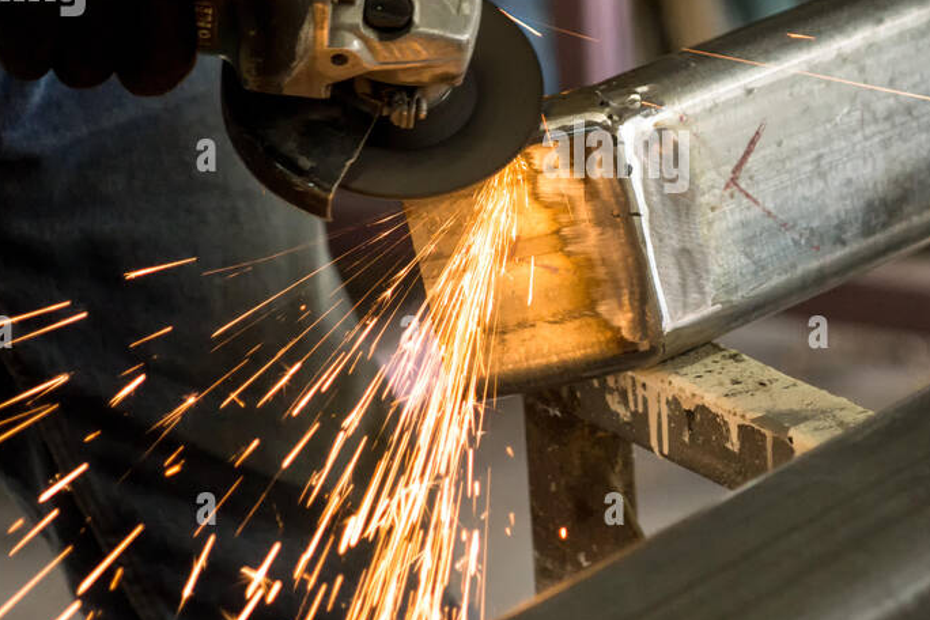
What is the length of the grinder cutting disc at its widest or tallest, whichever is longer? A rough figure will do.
Around 122 millimetres long.
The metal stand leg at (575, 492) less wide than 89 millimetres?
Yes
